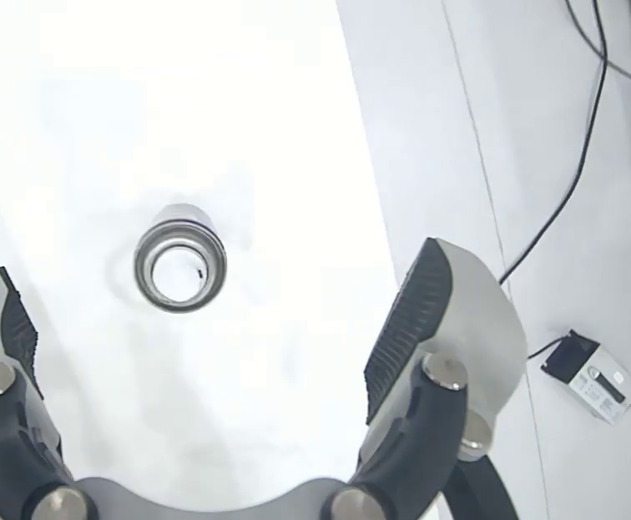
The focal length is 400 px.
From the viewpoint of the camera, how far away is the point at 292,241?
0.961ft

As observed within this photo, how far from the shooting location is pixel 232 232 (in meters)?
0.278

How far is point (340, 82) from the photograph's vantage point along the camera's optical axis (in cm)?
27.5

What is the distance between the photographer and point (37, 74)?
0.214 m

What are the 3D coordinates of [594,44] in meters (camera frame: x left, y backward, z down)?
(-0.626, -0.973, -0.478)

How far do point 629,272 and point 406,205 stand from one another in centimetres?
61.9

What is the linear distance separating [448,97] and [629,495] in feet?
4.121

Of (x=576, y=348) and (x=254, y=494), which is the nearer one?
(x=254, y=494)

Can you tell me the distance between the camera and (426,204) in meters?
0.935

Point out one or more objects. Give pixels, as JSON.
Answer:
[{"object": "small silver metal can", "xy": [180, 269]}]

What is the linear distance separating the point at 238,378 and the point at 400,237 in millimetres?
684

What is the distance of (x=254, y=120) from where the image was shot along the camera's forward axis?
264 millimetres

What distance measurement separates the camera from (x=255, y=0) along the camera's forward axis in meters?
0.244

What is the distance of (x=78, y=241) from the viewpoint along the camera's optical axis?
0.812ft

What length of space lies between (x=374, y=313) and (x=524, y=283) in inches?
32.89

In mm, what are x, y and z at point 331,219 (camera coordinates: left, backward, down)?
(-9, -297, -26)

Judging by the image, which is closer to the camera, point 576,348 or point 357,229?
point 357,229

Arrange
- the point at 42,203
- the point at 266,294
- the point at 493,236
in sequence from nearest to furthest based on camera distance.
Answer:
the point at 42,203 < the point at 266,294 < the point at 493,236
